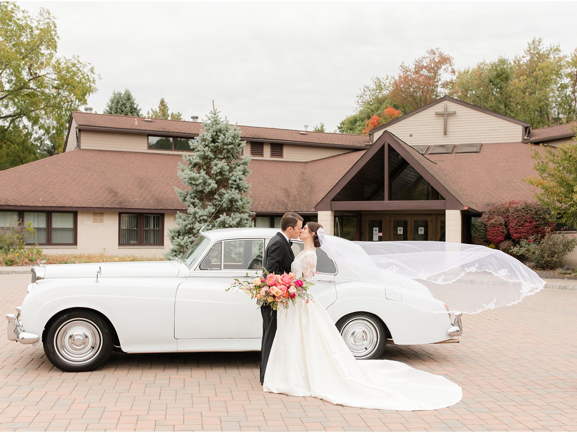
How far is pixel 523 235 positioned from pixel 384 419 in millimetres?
18335

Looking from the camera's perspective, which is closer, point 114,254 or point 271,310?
point 271,310

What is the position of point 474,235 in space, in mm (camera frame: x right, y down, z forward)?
(8210, 856, 24369)

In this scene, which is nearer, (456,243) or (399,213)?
(456,243)

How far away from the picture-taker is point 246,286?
255 inches

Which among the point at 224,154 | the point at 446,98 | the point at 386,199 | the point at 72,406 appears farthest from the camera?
the point at 446,98

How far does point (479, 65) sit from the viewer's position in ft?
176

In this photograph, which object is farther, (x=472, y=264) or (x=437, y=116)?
(x=437, y=116)

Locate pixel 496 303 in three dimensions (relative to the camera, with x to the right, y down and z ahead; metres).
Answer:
(2.61, 1.09, 6.91)

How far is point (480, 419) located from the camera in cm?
530

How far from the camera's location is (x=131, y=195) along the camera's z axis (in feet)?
84.4

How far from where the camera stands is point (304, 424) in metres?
5.10

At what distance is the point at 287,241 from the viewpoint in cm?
654

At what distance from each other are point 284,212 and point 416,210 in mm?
6249

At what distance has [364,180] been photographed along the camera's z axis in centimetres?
2211

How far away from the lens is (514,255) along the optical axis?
72.8 feet

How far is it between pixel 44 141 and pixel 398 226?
130ft

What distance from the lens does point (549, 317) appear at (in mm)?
11716

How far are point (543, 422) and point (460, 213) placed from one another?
1524 cm

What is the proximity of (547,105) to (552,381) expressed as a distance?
1852 inches

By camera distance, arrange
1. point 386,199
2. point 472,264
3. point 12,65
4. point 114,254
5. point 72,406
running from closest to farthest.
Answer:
1. point 72,406
2. point 472,264
3. point 386,199
4. point 114,254
5. point 12,65

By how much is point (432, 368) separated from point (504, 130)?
1033 inches

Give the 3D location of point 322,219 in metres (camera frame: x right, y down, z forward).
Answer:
(1.31, 0.11, 21.52)
